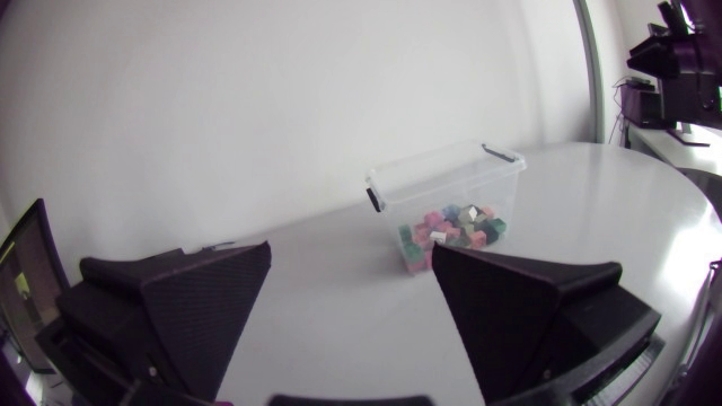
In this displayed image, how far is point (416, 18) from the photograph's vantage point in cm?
66.2

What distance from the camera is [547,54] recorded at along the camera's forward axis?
76.8 cm

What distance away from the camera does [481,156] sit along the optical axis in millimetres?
529

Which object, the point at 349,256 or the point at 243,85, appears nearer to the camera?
the point at 349,256

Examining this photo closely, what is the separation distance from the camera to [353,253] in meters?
0.581

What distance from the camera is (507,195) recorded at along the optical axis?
0.412m

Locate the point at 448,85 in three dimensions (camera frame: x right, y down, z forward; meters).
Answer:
(0.321, -0.323, 0.750)

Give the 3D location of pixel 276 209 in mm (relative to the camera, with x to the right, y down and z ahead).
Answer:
(-232, 80, 785)

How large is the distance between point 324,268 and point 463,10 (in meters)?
0.913

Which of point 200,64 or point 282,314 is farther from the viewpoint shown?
point 200,64

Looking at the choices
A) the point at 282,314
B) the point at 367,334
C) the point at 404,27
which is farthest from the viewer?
the point at 404,27

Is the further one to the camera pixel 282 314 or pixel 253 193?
pixel 253 193

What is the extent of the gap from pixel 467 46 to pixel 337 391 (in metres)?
0.975

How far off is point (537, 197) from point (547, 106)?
2.033ft

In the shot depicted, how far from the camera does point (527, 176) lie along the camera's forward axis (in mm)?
652

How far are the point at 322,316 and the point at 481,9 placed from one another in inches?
41.24

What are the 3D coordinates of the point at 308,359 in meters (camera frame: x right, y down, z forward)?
(-0.067, 0.282, 0.338)

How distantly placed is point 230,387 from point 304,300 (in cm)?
23.5

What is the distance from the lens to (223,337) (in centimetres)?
6.6

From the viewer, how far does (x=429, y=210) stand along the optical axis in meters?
0.388

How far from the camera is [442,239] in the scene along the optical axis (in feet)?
1.399

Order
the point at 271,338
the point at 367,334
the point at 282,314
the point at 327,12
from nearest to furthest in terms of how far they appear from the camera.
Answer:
the point at 367,334 < the point at 271,338 < the point at 282,314 < the point at 327,12

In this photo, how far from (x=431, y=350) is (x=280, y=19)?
32.88 inches
